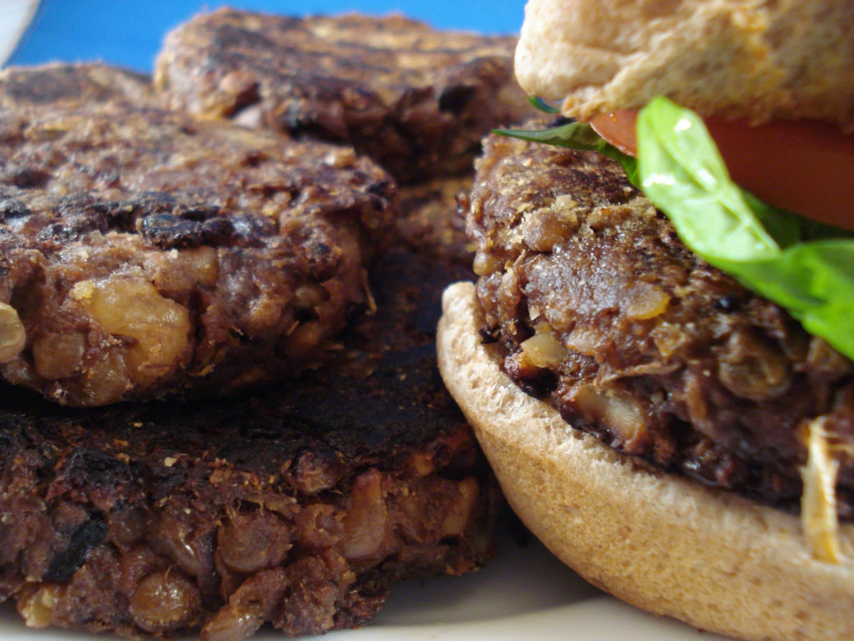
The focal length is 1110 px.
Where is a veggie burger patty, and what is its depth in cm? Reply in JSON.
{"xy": [347, 84], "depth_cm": 24.7}
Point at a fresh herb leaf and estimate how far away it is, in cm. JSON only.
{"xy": [576, 141], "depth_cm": 17.7}
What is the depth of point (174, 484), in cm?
16.6
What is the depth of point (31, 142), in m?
0.203
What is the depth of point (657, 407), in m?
0.147
